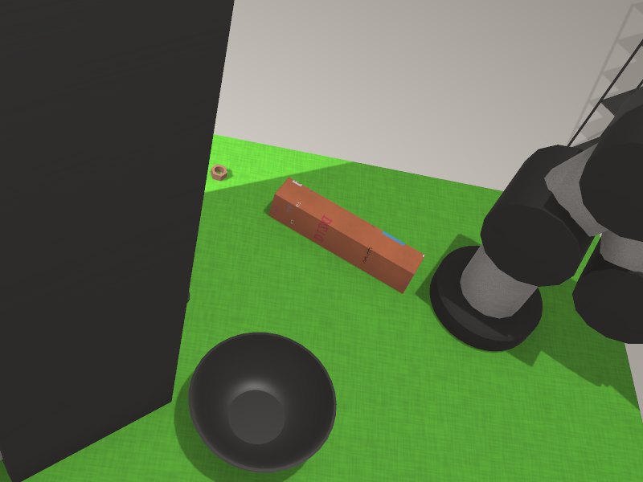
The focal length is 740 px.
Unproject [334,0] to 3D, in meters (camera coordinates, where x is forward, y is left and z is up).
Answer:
(2.699, -0.049, 0.884)

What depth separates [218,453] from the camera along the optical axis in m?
0.715

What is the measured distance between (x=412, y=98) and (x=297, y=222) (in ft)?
5.327

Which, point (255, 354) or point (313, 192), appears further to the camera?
point (313, 192)

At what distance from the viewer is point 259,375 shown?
822mm

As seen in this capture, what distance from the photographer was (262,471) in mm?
715

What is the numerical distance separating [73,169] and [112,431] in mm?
421

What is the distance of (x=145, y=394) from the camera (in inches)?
28.70

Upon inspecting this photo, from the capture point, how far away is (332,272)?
939 millimetres

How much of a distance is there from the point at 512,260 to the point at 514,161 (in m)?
1.676

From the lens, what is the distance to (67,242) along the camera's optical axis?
46.1 cm

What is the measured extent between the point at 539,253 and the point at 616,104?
174.9 centimetres

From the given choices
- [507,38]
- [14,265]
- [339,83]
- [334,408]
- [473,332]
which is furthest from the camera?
[507,38]

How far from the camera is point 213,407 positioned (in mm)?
786

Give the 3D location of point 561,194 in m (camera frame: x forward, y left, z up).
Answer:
(0.748, -0.244, 0.048)

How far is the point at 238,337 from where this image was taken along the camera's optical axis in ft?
2.608

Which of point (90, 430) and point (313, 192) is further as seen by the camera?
point (313, 192)
